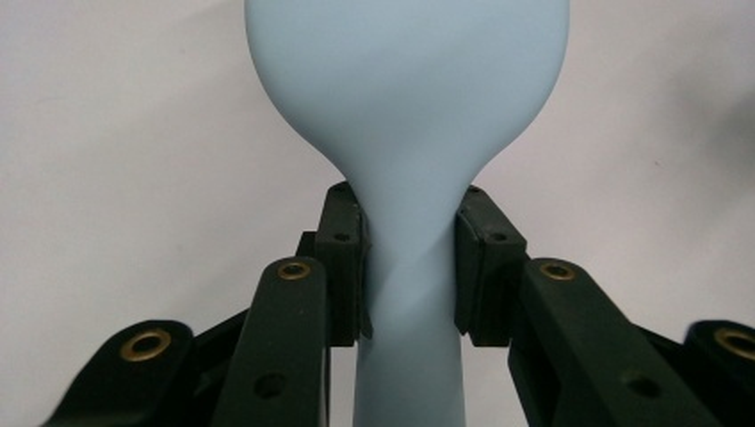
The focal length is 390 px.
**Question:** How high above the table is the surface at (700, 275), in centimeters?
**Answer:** It's 0.0 cm up.

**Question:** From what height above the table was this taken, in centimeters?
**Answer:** It's 20.7 cm up.

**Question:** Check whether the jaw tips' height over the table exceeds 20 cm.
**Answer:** No

